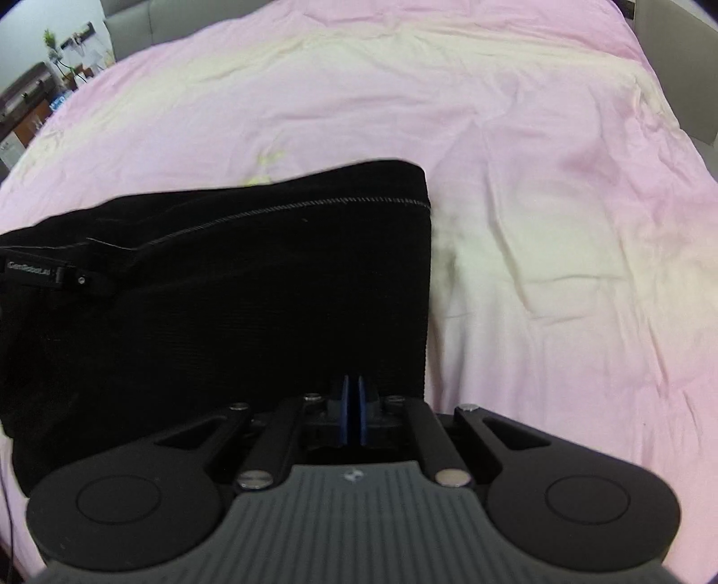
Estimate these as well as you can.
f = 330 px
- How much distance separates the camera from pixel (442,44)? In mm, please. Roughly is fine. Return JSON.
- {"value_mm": 409}
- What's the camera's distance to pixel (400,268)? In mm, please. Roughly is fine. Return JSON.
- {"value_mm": 175}
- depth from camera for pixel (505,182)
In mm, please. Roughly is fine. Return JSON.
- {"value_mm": 228}
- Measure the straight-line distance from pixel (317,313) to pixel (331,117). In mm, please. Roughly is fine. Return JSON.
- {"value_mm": 255}
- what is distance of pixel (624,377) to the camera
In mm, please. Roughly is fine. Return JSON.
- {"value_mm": 149}
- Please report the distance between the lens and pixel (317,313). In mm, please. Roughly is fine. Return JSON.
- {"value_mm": 169}
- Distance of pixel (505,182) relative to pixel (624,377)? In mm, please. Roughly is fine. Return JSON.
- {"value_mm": 164}
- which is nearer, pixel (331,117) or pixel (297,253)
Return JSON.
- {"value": "pixel (297,253)"}
